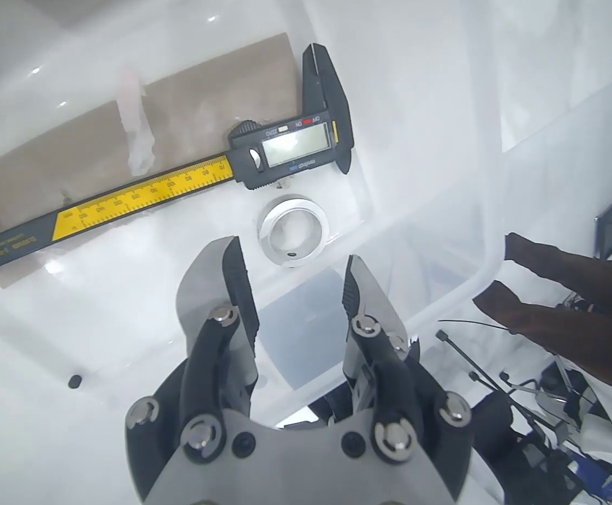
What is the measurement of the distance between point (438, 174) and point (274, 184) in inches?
5.41

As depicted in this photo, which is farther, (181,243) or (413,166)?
(413,166)

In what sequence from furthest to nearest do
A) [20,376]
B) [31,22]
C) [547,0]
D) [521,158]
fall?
[521,158] → [547,0] → [20,376] → [31,22]

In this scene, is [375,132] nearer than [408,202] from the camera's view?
Yes

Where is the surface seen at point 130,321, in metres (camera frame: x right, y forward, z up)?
(-0.124, 0.176, -0.048)

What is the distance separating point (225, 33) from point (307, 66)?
46 mm

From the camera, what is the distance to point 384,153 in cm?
19.2

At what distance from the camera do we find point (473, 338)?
1.56 m

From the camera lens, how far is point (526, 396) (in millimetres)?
2017

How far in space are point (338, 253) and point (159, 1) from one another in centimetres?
18.3

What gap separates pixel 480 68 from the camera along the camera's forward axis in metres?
0.19

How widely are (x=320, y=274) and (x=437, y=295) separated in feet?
0.32

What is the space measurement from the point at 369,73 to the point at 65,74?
0.554ft

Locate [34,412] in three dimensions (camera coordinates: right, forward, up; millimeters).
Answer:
(-211, 175, -123)

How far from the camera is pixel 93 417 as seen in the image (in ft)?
0.64

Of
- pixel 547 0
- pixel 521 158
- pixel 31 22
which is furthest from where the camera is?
pixel 521 158

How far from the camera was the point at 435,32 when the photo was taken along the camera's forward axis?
0.17 m

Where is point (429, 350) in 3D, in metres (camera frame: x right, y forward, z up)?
(0.695, 1.458, -0.553)

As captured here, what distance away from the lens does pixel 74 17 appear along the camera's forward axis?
108mm

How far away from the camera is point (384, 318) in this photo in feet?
0.32

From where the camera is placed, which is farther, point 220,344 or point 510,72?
point 510,72

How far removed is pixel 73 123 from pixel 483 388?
2.42 meters

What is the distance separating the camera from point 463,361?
161.2 centimetres
